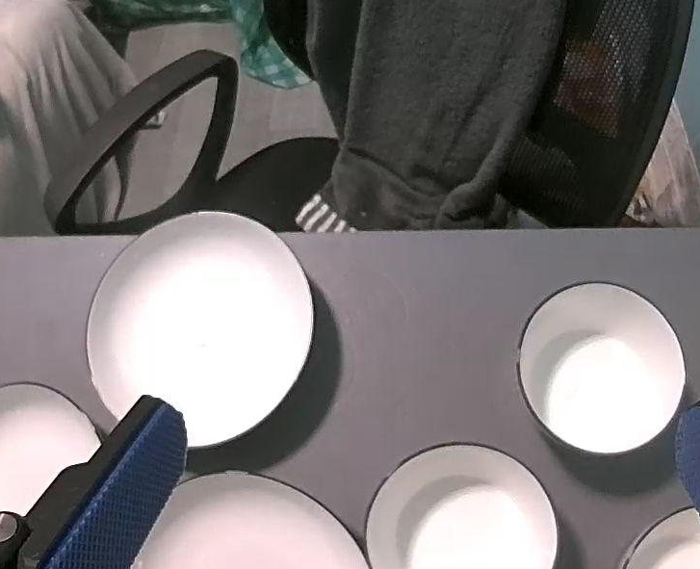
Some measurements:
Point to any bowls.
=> (462, 538)
